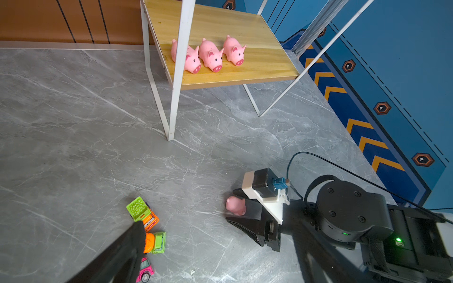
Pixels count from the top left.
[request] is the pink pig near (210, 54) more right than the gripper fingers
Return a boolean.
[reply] False
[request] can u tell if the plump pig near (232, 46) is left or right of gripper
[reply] Right.
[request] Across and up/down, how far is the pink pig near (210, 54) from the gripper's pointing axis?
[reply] Left 1.3 cm, up 8.6 cm.
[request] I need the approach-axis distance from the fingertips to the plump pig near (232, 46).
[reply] 25.2 cm.
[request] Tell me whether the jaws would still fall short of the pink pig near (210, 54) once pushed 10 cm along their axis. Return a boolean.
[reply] True
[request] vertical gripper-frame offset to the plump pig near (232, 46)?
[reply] Up 9.8 cm.
